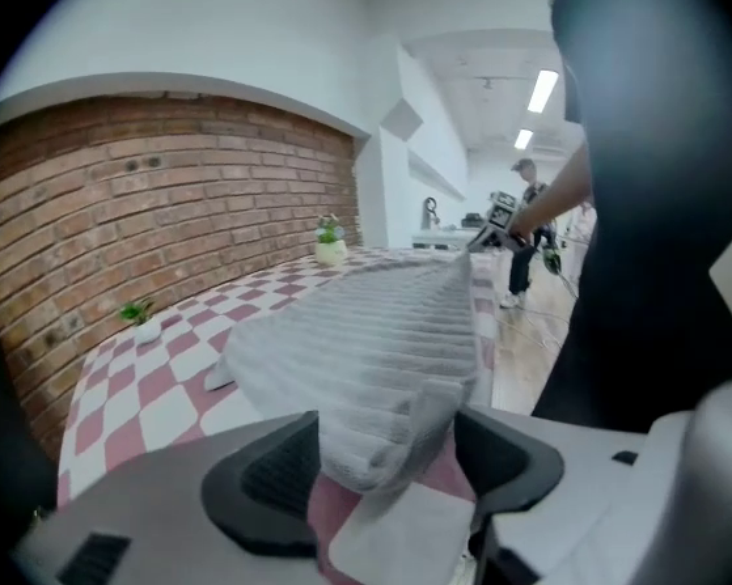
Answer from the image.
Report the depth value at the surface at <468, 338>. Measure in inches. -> Somewhere near 9.5 inches.
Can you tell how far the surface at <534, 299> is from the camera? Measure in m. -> 1.928 metres or so.
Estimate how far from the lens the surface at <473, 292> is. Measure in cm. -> Somewhere near 38.6 centimetres.
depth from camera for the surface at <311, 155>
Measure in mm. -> Estimated at 896 millimetres.
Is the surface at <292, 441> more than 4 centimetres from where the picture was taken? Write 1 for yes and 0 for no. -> 1
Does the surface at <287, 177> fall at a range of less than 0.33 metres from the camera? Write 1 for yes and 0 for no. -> 0
